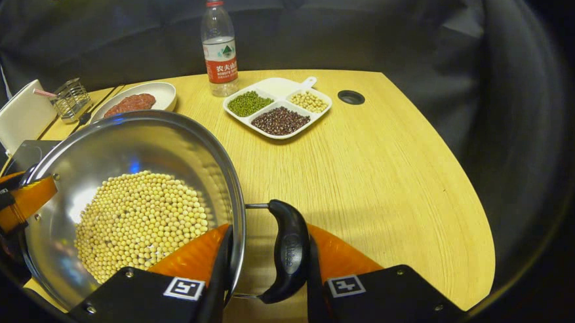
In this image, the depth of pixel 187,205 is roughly 19.4 cm.
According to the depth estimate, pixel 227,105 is 34.5 cm from the camera.
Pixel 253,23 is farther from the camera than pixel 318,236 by 25.7 cm.
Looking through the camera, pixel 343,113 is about 35.4 cm away.
